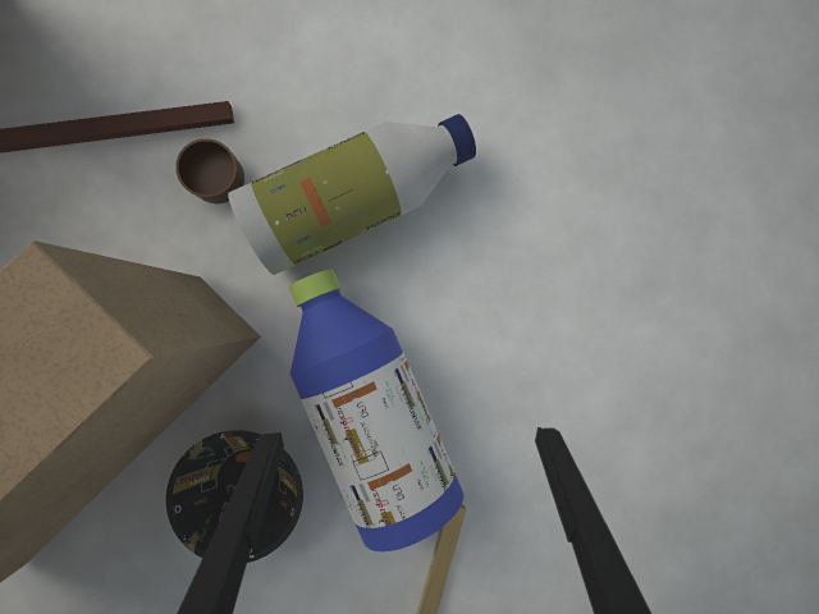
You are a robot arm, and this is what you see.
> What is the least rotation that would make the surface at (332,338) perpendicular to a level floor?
56°.
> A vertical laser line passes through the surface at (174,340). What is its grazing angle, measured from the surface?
0°.
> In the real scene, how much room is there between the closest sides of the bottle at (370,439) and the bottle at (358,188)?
1.3 cm.
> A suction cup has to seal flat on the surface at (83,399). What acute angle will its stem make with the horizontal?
90°.
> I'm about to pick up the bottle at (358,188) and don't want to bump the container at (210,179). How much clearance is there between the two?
1.0 cm.
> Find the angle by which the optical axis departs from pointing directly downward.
5°.
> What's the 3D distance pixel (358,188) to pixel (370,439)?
14.5 cm.
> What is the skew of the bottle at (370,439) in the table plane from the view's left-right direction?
67°.
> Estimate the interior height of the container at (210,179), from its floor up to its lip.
1.4 cm.
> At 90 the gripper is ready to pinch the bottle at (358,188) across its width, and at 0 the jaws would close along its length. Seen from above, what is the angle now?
25°.
